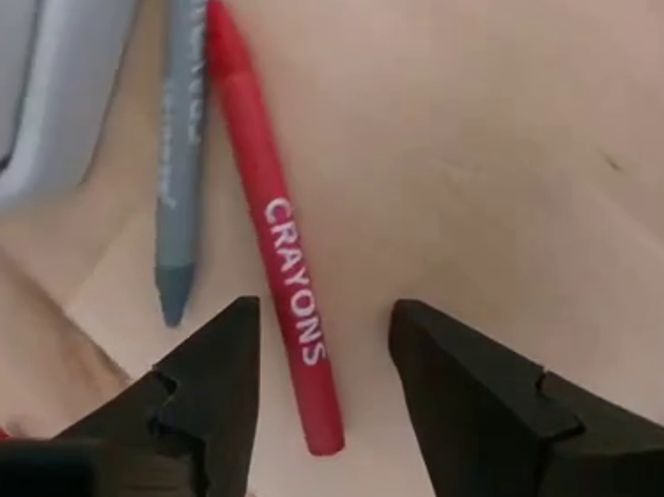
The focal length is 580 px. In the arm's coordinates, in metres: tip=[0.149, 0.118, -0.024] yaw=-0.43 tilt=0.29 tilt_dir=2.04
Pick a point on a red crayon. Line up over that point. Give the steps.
Red crayon: at (275, 260)
Going straight down, the gripper lands at: (338, 317)
Offset right in the image ≈ -0.009 m
Offset up in the image ≈ 0.013 m
Image right, in the arm's axes = (cos(yaw), sin(yaw)) = (cos(-0.43), sin(-0.43)) = (0.909, -0.417)
Image up, in the arm's axes = (-sin(yaw), cos(yaw)) = (0.417, 0.909)
Move = offset right * image right + offset up * image up = -0.009 * (0.909, -0.417) + 0.013 * (0.417, 0.909) = (-0.003, 0.016) m
Goal = tip + move = (0.149, 0.118) + (-0.003, 0.016) = (0.146, 0.134) m
Distance to move = sqrt((-0.003)^2 + 0.016^2) = 0.016 m
Lined up already (within 0.02 m)? 0.016 < 0.02, so yes
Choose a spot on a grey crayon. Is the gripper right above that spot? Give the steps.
Grey crayon: at (181, 129)
Going straight down, the gripper lands at: (338, 317)
Offset right in the image ≈ -0.025 m
Offset up in the image ≈ 0.036 m
Image right, in the arm's axes = (cos(yaw), sin(yaw)) = (cos(-0.43), sin(-0.43)) = (0.909, -0.417)
Image up, in the arm's axes = (-sin(yaw), cos(yaw)) = (0.417, 0.909)
Move = offset right * image right + offset up * image up = -0.025 * (0.909, -0.417) + 0.036 * (0.417, 0.909) = (-0.008, 0.043) m
Goal = tip + move = (0.149, 0.118) + (-0.008, 0.043) = (0.141, 0.161) m
Distance to move = sqrt((-0.008)^2 + 0.043^2) = 0.044 m
Lined up (within 0.02 m)? 0.044 >= 0.02, so no
